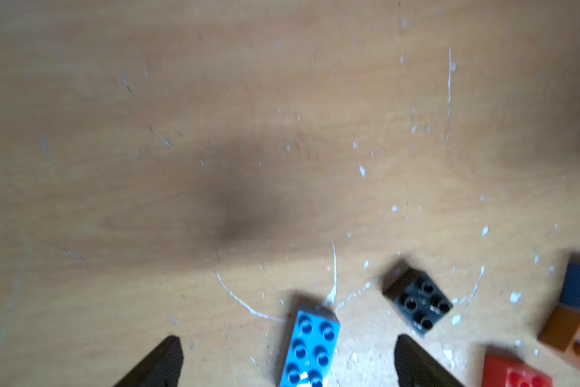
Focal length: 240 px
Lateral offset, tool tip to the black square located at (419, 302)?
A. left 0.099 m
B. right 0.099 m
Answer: B. right 0.099 m
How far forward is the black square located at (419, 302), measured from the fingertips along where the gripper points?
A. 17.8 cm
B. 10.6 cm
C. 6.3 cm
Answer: C. 6.3 cm
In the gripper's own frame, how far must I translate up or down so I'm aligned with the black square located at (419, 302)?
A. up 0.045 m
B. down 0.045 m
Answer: B. down 0.045 m
